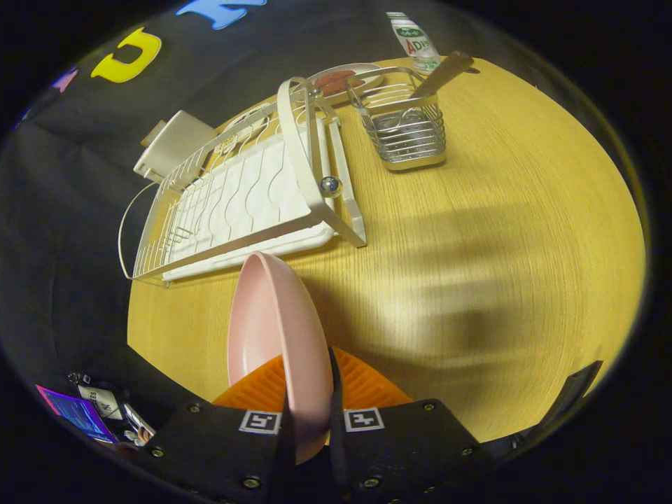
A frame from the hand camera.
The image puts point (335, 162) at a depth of 9.9 inches.
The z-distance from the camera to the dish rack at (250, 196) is 11.9 inches.
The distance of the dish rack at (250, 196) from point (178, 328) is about 11.1 inches.
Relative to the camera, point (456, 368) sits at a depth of 5.3 inches.
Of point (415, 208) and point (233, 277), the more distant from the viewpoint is point (233, 277).
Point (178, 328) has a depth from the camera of 11.9 inches.
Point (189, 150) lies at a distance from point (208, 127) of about 5.0 inches.
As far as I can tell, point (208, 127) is 18.5 inches from the camera.
